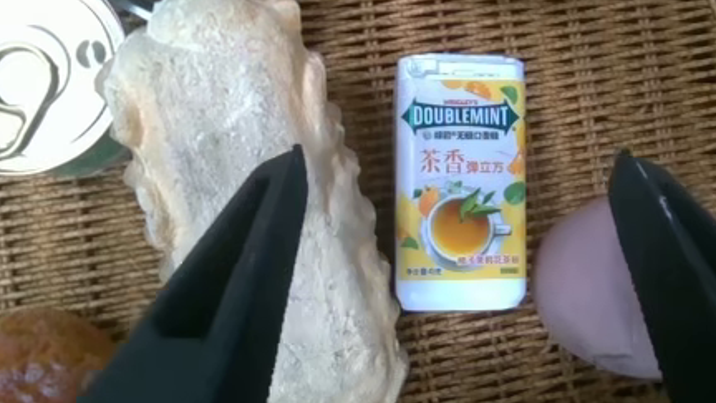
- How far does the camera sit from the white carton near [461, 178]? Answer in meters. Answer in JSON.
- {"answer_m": 0.16}
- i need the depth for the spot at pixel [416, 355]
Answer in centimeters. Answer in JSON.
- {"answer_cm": 21}
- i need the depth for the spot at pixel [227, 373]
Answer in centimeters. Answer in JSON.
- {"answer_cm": 7}
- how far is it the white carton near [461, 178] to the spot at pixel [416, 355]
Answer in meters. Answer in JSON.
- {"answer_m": 0.08}
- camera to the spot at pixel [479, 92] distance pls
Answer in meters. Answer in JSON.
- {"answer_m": 0.16}
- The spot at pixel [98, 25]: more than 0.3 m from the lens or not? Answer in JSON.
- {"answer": false}
